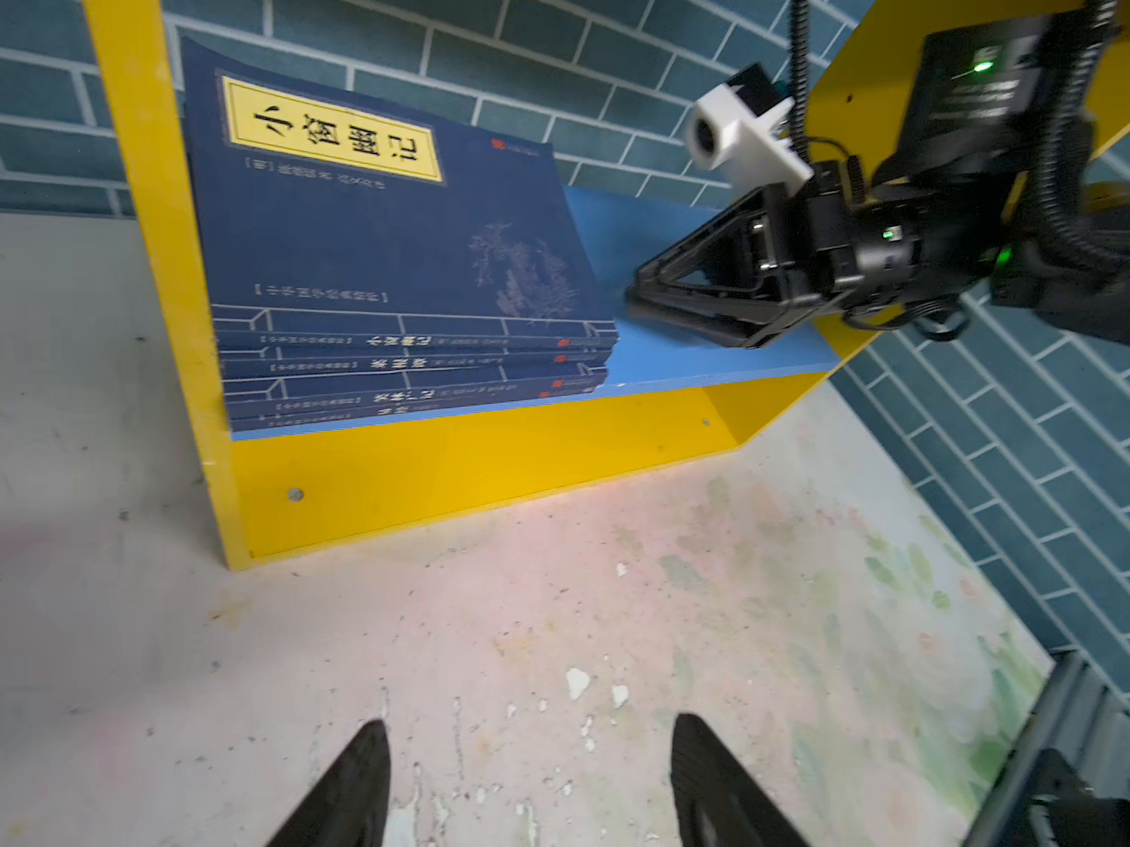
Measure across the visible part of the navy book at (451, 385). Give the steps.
Real size: about 18.5 cm
Opposite edges: (226, 399), (605, 376)
Apparent size = sqrt((605 - 226)^2 + (399 - 376)^2) = 380 px
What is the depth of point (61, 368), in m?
0.319
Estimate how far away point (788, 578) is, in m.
0.484
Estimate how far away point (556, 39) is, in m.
0.455
